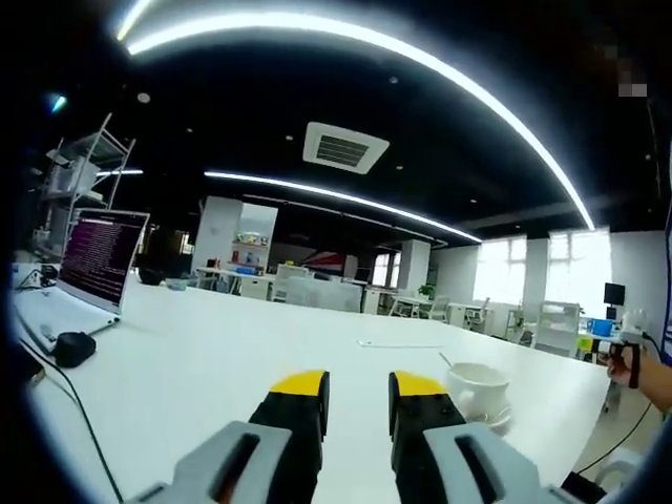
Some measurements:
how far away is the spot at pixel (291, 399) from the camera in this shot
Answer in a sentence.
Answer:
It's 8 centimeters away.
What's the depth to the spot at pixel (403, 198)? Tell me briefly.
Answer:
Roughly 394 centimeters from the viewpoint.
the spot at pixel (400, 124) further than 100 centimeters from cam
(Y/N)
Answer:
Y
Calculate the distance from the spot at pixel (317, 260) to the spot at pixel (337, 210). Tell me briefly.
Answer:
roughly 136 centimeters
